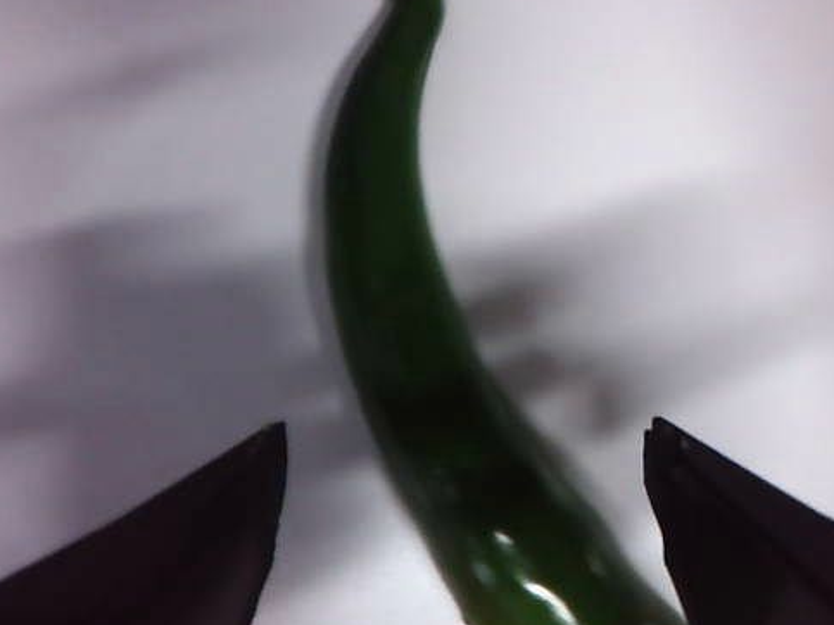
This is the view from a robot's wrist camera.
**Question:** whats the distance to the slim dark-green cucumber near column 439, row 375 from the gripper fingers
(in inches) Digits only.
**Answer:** 0.8

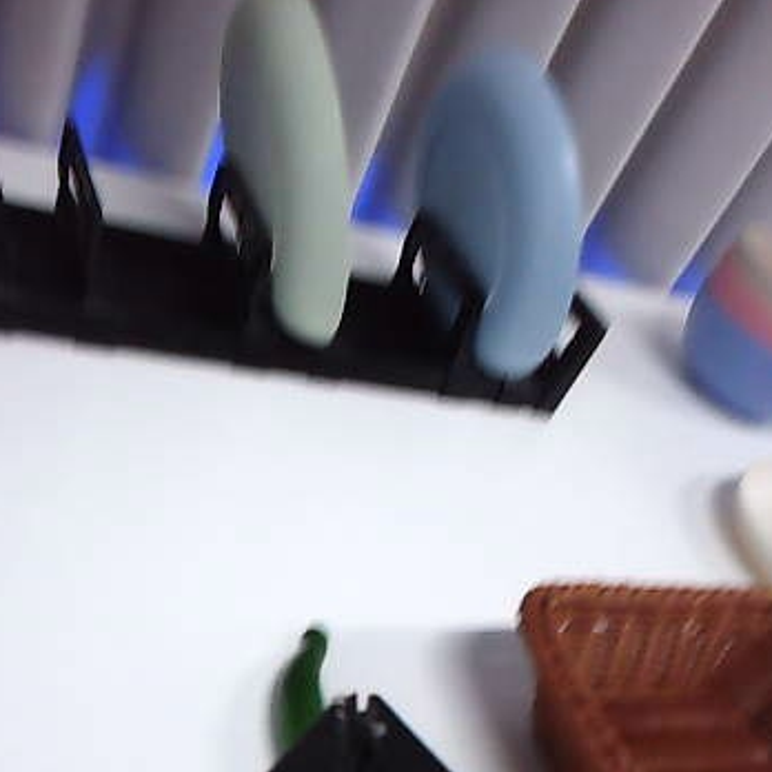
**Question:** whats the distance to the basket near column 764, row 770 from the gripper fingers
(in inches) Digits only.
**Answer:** 16.5

